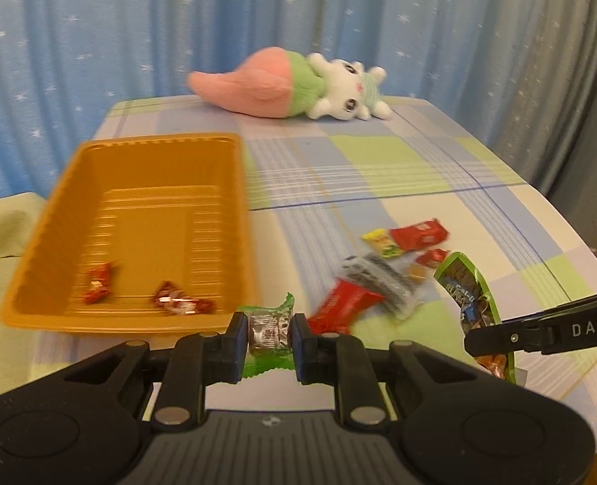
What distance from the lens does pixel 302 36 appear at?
2.162 ft

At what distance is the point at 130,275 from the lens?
1.006 feet

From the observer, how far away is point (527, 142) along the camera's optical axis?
114.6 cm

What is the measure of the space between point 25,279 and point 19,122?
690 millimetres

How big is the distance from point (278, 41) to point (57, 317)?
2.328ft

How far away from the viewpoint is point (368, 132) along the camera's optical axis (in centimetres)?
60.2

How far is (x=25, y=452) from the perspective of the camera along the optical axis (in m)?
0.04

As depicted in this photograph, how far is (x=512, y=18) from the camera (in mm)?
683

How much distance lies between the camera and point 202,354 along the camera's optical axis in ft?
0.29

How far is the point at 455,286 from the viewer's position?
221 mm

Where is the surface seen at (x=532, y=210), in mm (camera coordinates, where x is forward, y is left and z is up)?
(490, -424, 55)

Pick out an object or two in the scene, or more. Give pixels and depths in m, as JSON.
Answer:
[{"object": "small green-wrapped candy", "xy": [268, 335], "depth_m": 0.138}, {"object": "orange tray", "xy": [56, 232], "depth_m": 0.270}, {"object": "plush toy", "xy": [292, 85], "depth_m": 0.523}, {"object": "checked bedcover", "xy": [369, 166], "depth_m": 0.510}]

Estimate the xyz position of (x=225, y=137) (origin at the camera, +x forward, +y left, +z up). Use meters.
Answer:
(0.392, 0.089, 0.131)

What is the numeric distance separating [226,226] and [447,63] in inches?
36.77

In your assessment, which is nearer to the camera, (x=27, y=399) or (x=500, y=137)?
(x=27, y=399)

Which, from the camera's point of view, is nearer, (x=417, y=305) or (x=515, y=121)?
(x=417, y=305)

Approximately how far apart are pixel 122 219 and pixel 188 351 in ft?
1.09

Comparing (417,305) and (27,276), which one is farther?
(417,305)
